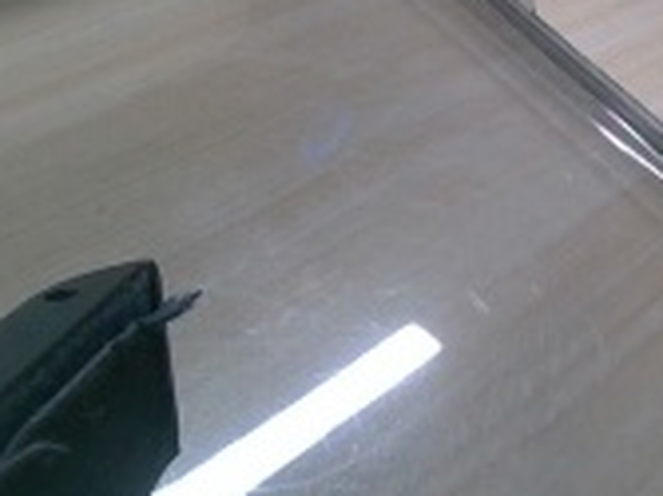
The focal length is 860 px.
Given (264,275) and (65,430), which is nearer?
(65,430)

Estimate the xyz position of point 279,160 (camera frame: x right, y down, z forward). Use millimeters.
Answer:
(-9, -17, 176)

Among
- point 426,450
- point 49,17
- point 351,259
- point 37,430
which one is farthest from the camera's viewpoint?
point 49,17

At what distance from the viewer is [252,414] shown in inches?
5.71

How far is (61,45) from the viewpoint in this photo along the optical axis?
186mm

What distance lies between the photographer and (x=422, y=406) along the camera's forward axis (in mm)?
149

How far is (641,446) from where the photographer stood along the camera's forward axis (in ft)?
0.488

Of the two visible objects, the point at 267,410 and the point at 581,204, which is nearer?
the point at 267,410

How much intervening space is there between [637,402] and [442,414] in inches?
1.48

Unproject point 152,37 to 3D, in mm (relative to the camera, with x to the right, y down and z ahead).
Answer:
(-37, -45, 191)

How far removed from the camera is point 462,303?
162mm

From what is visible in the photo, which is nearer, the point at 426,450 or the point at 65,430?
the point at 65,430

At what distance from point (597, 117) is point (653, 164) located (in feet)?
0.058

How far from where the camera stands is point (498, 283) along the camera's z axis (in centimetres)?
16.6

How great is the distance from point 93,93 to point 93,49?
0.040 ft

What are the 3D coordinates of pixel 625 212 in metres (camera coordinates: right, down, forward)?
(0.064, -0.008, 0.180)

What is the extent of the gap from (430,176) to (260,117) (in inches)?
1.46

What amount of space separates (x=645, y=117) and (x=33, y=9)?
0.136 meters

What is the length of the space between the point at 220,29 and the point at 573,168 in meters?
0.084

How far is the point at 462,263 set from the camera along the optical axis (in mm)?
167

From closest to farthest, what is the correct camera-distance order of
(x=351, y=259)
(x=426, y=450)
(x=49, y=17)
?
(x=426, y=450) → (x=351, y=259) → (x=49, y=17)

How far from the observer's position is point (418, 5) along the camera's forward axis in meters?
0.210

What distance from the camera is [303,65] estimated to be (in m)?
0.192
